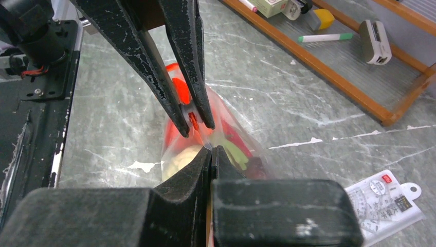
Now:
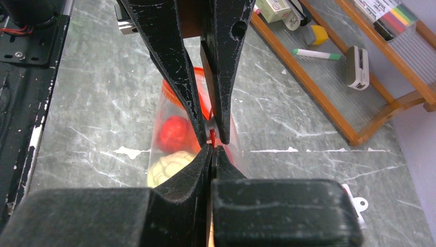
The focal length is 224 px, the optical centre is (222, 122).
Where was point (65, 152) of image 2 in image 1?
[83, 174]
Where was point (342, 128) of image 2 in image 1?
[369, 108]
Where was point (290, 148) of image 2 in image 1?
[313, 139]
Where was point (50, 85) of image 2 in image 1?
[66, 114]
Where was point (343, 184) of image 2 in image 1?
[384, 170]
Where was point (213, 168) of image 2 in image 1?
on the gripper
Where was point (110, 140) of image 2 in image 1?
[124, 156]
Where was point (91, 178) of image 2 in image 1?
hidden
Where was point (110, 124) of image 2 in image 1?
[123, 142]
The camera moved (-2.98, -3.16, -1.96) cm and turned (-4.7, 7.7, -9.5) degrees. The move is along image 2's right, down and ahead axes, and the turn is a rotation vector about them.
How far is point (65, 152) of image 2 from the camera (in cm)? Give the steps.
Match in image 1: (83, 174)
Lens distortion: small
With the camera's turn undone = (83, 174) rotated by (4.7, -7.7, 9.5) degrees = (33, 131)
Parallax in x = 33 - 65 = -32 px
Pixels from centre = 33 - 222 = -189 px
Depth = (focal length * move right - pixels from centre * move ahead) / parallax = (224 * (-2.98) - (-189) * (-1.96)) / (-32) = (-667.52 - 370.44) / (-32) = -1037.96 / (-32) = 32.4 cm
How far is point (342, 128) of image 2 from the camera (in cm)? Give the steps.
Match in image 1: (369, 108)
Lens distortion: small
With the camera's turn undone = (369, 108) rotated by (4.7, -7.7, 9.5) degrees = (331, 112)
Parallax in y = 112 - 128 = -16 px
Pixels from centre = 112 - 122 = -10 px
Depth = (focal length * move down - pixels from centre * move ahead) / parallax = (224 * (-3.16) - (-10) * (-1.96)) / (-16) = (-707.84 - 19.6) / (-16) = -727.44 / (-16) = 45.5 cm
